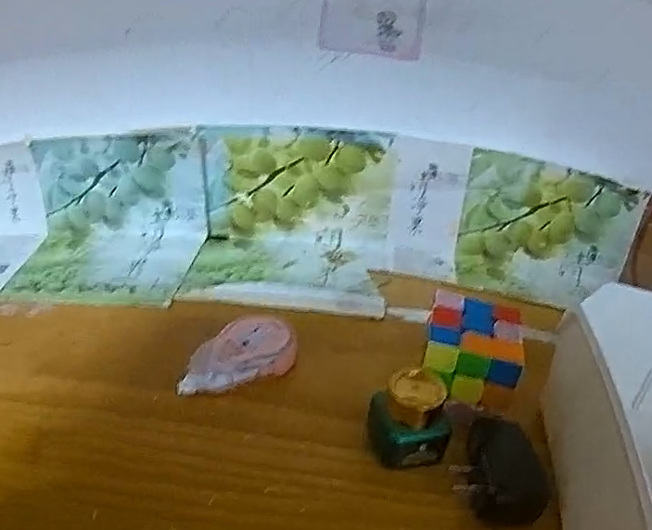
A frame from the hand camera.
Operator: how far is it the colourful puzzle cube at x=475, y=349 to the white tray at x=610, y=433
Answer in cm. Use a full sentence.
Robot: The Euclidean distance from the colourful puzzle cube at x=475, y=349 to the white tray at x=610, y=433 measures 9.2cm.
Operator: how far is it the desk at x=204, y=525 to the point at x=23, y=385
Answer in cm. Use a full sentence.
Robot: The Euclidean distance from the desk at x=204, y=525 to the point at x=23, y=385 measures 16.7cm.
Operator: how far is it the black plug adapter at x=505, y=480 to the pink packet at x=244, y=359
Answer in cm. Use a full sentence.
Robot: The Euclidean distance from the black plug adapter at x=505, y=480 to the pink packet at x=244, y=359 measures 16.5cm.
